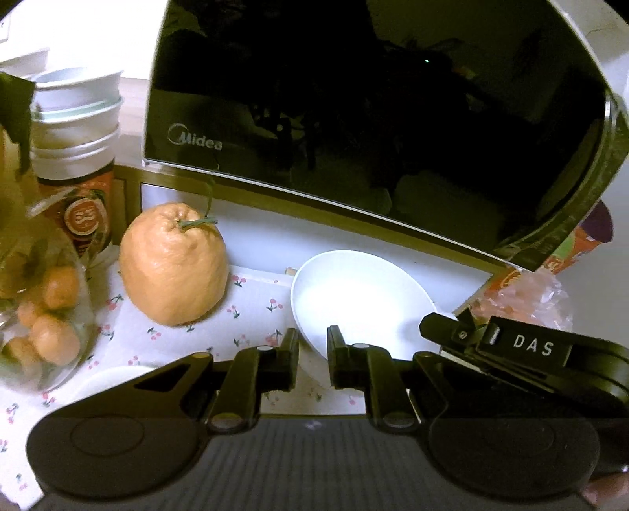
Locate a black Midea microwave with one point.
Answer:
[354, 117]

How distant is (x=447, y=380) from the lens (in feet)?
0.257

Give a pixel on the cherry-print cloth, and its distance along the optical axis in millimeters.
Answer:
(251, 303), 286 millimeters

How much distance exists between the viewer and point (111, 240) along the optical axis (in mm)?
247

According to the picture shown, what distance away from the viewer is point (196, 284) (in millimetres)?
204

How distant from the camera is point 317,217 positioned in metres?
0.296

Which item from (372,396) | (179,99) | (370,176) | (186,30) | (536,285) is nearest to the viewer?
(372,396)

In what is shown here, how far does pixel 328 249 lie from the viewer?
326 millimetres

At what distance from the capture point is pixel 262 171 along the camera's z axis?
19.9 centimetres

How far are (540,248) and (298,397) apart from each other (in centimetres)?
32.2

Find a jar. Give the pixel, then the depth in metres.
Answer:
(78,188), 0.168 metres

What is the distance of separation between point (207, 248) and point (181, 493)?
188 mm

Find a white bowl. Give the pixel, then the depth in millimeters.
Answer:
(361, 299), 233 millimeters

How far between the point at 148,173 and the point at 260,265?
0.521 feet

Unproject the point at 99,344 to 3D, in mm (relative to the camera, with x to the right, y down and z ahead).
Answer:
(-177, 64, 191)

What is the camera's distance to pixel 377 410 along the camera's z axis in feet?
0.208

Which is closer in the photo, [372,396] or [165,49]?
[372,396]

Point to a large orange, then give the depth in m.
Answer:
(173,271), 0.189 m

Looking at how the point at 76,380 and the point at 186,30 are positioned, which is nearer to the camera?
the point at 186,30

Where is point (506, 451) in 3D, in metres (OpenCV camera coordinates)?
(0.040, 0.038, 0.041)

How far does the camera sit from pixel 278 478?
42 mm

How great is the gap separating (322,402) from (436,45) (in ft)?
0.948
